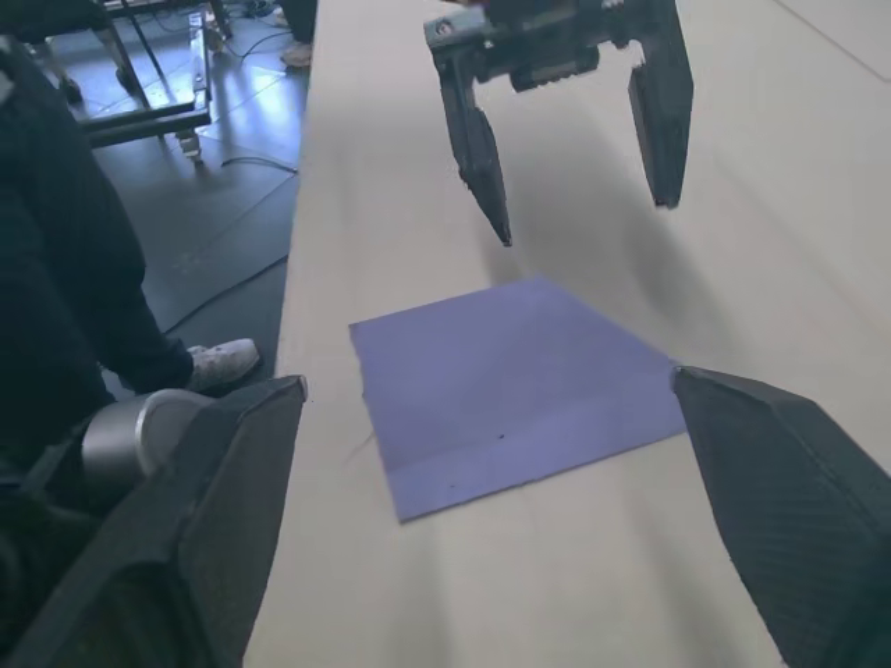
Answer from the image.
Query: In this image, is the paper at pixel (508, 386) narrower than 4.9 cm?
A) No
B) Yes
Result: A
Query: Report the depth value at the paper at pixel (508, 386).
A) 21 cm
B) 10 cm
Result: A
